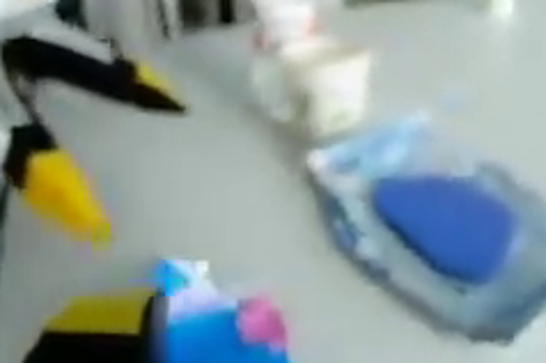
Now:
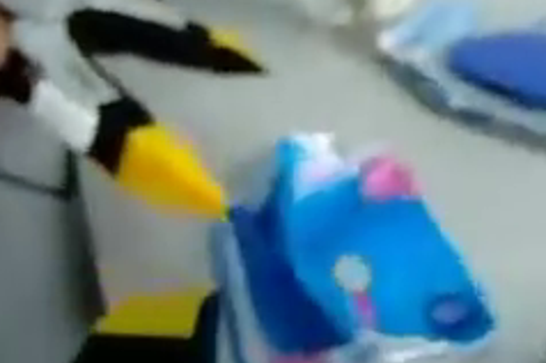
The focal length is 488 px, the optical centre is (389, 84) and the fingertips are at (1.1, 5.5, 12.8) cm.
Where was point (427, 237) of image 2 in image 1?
out of view
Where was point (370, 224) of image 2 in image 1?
out of view
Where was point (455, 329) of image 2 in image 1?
out of view
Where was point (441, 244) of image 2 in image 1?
out of view
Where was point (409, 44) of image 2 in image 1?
[340, 168]
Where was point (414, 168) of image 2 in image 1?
[289, 318]
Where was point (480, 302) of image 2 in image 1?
out of view
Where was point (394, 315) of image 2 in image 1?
out of view
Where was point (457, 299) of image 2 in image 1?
out of view
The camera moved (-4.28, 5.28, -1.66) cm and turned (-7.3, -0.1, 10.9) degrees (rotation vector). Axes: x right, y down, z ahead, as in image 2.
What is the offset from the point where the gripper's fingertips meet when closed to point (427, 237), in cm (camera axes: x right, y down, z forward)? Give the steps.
Same point in image 1: out of view, so can't triangulate
Depth by eye ≈ 21.5 cm
Right of the camera ≈ 1.8 cm
Down from the camera ≈ 7.0 cm
From the fingertips = (right, down, depth) − fingertips = (1.8, 7.0, 21.5) − (1.1, 5.5, 12.8) = (0.7, 1.5, 8.7) cm
Is that point where the fingertips would close? no
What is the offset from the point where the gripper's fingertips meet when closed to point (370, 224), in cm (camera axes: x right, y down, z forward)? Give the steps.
Same point in image 1: out of view, so can't triangulate
Depth by eye ≈ 21.6 cm
Right of the camera = (x − centre x) × depth ÷ focal length = (370 − 389) × 21.6 ÷ 488 = -0.8 cm
Down from the camera = (y − centre y) × depth ÷ focal length = (224 − 84) × 21.6 ÷ 488 = 6.2 cm
From the fingertips = (right, down, depth) − fingertips = (-0.8, 6.2, 21.6) − (1.1, 5.5, 12.8) = (-1.9, 0.7, 8.8) cm
Is that point where the fingertips would close? no
